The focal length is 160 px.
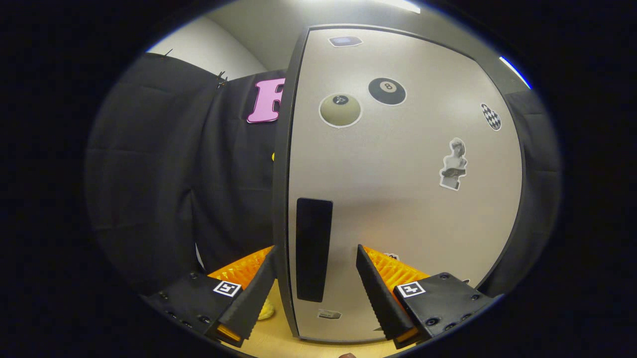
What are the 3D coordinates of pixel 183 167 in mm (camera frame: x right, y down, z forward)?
(-780, -98, 663)

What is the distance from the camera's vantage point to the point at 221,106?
0.78 meters

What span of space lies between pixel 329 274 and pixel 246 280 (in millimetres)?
118

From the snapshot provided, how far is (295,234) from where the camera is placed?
0.17 m

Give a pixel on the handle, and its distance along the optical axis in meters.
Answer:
(313, 248), 0.165 meters

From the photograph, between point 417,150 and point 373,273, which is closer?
point 373,273

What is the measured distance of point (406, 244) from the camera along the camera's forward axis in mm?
143

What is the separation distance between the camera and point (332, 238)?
16.0 centimetres

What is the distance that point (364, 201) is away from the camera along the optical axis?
0.15 metres

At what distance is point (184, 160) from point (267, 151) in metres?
0.53

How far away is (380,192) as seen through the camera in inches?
5.87

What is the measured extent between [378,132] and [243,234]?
81.4 cm

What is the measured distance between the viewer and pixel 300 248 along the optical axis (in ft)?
0.55

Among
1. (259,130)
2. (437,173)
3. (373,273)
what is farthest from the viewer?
(259,130)

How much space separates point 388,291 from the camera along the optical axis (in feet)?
0.21

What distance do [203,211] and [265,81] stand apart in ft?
3.10

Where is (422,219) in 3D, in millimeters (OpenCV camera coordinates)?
(110, 44, 140)

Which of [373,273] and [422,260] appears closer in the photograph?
[373,273]
